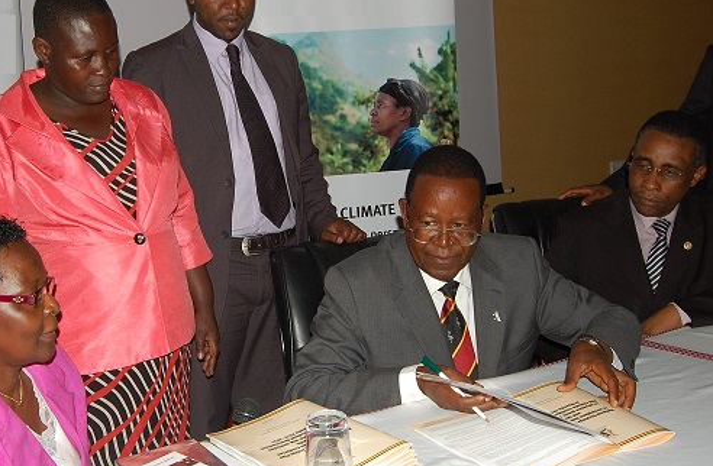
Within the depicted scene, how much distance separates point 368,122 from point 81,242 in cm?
215

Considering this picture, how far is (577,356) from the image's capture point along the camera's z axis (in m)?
2.22

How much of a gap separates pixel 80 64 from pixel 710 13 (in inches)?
209

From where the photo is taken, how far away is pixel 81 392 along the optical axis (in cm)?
213

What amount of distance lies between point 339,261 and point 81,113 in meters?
0.79

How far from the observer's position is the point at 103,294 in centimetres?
241

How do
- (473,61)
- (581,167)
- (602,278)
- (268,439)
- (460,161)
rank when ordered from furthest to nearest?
(581,167) > (473,61) > (602,278) > (460,161) > (268,439)

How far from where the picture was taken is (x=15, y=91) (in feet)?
7.94

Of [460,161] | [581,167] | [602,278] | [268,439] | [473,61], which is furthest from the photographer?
[581,167]

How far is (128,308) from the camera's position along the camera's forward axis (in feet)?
8.02

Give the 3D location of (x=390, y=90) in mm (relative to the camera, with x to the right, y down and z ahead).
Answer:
(155, -653, 4318)

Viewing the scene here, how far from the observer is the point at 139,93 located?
268 centimetres

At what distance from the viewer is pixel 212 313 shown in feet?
9.42

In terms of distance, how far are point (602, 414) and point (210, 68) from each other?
180cm

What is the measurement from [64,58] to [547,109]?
3859 mm

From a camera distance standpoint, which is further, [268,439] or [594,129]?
[594,129]

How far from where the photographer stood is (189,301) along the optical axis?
8.70 feet

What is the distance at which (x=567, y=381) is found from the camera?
2.16m

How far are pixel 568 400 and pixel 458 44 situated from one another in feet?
10.2

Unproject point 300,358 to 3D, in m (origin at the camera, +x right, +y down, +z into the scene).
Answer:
(-0.13, 0.30, 2.27)

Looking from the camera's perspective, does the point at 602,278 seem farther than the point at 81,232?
Yes

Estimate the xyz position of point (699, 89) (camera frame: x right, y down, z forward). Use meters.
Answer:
(1.37, -0.58, 3.81)
